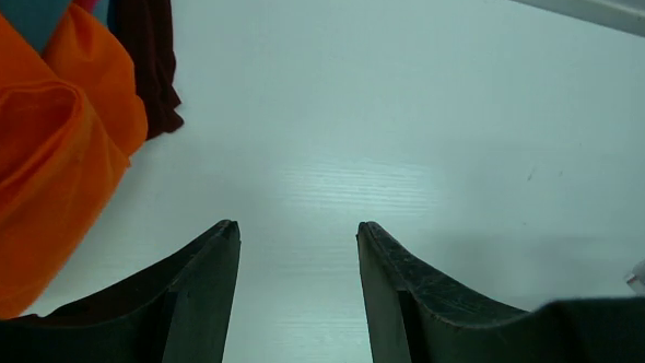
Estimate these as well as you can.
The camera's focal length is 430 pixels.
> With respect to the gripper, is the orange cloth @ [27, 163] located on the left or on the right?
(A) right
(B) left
B
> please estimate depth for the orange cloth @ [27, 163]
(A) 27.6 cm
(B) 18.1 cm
B
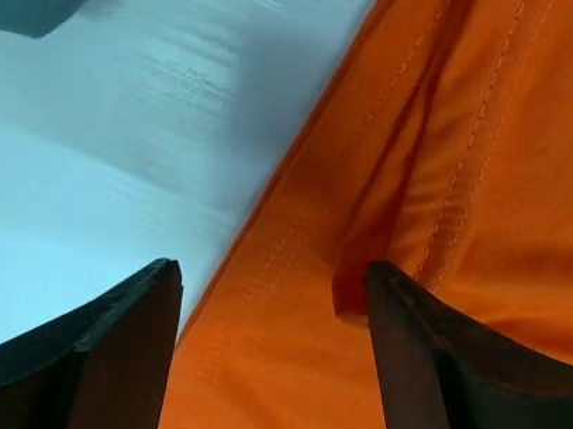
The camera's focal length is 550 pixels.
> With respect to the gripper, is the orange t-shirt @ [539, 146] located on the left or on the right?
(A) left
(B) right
B
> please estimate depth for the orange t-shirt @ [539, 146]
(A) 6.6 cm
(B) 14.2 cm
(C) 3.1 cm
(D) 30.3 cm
B
